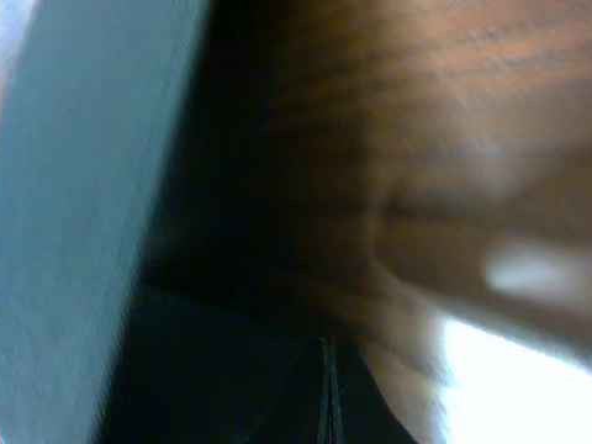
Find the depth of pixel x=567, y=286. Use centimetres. 7.7
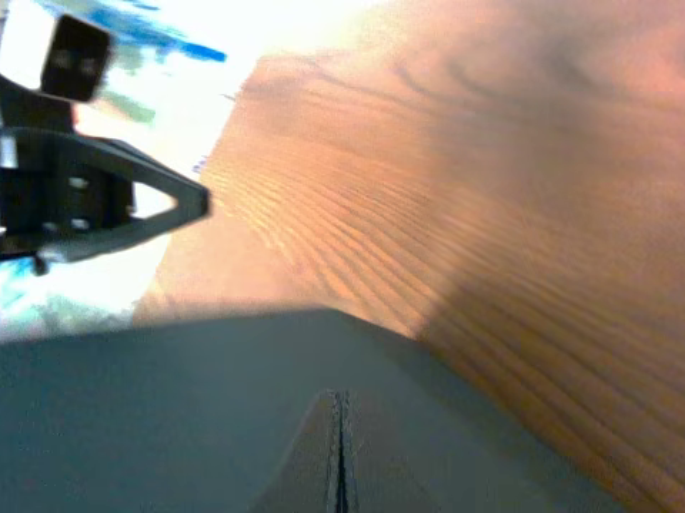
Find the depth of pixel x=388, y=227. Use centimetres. 41.8
